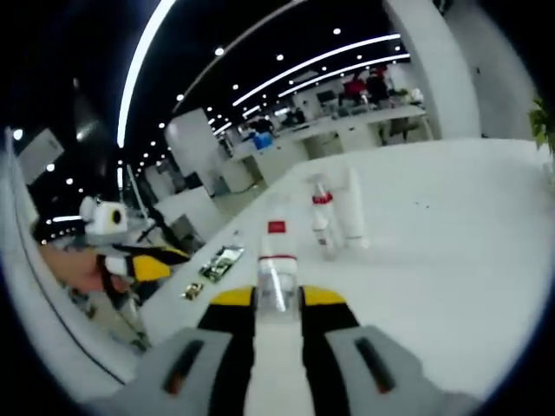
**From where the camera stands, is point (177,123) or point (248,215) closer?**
Point (248,215)

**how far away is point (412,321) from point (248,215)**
Roughly 0.67 metres

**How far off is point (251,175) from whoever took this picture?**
Roughly 4.02 metres

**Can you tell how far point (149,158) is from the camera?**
Roughly 4.37 metres

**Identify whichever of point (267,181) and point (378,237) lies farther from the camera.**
Point (267,181)

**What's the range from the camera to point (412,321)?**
Roughly 0.16 metres

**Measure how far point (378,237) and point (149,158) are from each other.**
Roughly 5.95 metres

